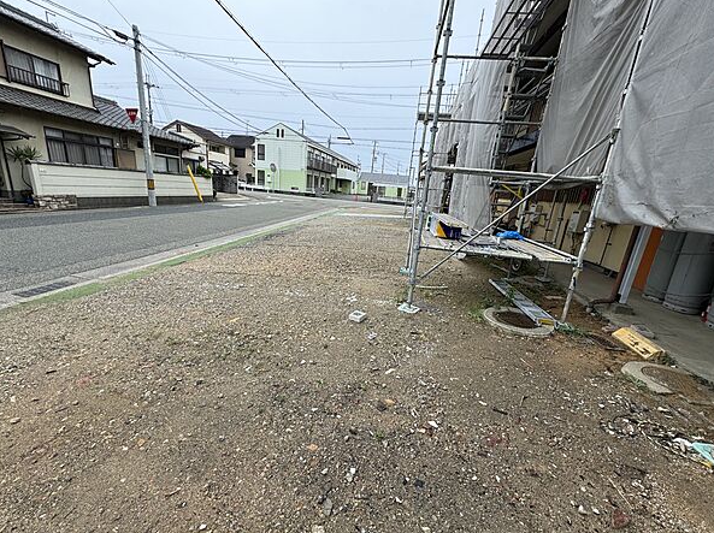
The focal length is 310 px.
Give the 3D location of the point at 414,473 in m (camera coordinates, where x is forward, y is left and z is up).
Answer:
(1.52, -0.28, -1.02)

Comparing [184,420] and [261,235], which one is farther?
[261,235]

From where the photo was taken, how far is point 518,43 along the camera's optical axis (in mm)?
4875

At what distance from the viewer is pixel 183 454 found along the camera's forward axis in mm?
1534

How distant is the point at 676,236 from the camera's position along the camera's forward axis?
4.00 metres

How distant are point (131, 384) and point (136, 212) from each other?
36.6ft

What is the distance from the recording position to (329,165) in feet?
130

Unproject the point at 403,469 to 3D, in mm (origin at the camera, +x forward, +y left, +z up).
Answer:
(1530, -233, -1012)

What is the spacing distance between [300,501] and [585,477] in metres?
1.41

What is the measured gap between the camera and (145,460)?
4.89ft

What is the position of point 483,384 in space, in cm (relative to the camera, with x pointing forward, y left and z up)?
(226, -93, -87)

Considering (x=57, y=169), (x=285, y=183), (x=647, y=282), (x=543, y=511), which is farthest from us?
(x=285, y=183)

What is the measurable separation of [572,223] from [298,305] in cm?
589

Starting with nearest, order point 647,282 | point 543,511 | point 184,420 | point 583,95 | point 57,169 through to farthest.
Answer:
point 543,511 < point 184,420 < point 583,95 < point 647,282 < point 57,169

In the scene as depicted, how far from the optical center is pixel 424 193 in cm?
376

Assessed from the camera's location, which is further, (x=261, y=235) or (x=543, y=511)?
(x=261, y=235)

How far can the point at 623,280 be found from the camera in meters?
3.72

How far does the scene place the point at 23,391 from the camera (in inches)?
74.9

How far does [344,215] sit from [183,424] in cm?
1406

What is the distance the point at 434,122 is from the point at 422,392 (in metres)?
2.82

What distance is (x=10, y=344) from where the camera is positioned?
94.8 inches

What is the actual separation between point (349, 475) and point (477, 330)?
2147mm

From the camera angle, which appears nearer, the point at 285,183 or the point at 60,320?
the point at 60,320
